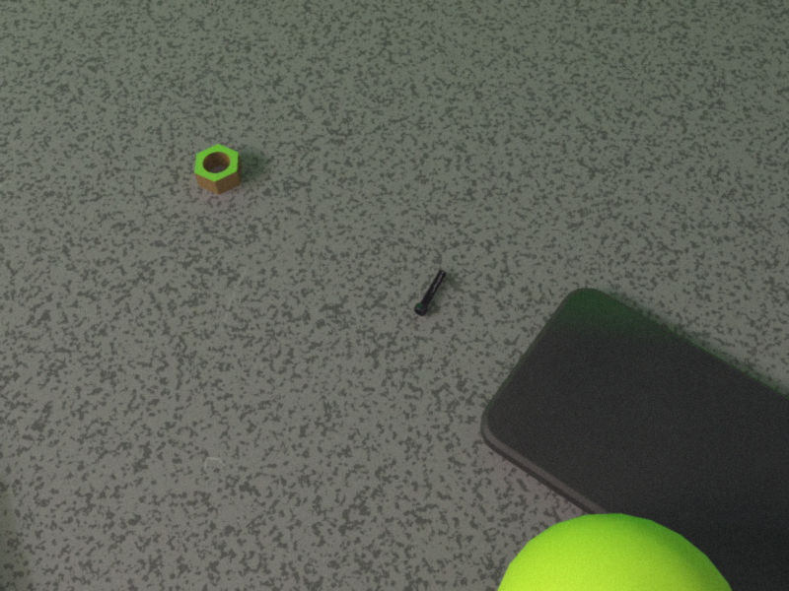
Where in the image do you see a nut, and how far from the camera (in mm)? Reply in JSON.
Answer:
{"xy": [215, 161], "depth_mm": 320}

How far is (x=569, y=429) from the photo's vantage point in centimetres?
25.6

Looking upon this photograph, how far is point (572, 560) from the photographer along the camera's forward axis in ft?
0.63

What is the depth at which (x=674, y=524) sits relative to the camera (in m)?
0.24

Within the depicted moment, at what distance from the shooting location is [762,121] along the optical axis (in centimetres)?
32.9

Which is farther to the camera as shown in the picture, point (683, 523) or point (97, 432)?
point (97, 432)

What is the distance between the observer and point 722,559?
236mm

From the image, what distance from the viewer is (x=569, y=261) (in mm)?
297

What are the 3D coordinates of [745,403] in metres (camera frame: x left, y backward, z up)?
(-0.111, -0.260, -0.034)

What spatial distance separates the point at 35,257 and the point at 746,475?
25.4cm

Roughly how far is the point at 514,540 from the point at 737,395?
0.280ft

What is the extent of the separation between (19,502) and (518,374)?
6.39 inches

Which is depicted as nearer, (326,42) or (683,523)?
(683,523)

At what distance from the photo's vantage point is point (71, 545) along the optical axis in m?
0.25

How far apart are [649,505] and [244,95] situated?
0.734 ft

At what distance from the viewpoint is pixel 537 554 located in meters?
0.20

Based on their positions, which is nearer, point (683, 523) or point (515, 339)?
point (683, 523)

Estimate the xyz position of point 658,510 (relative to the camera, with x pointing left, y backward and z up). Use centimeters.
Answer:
(-7.8, -24.3, -6.4)
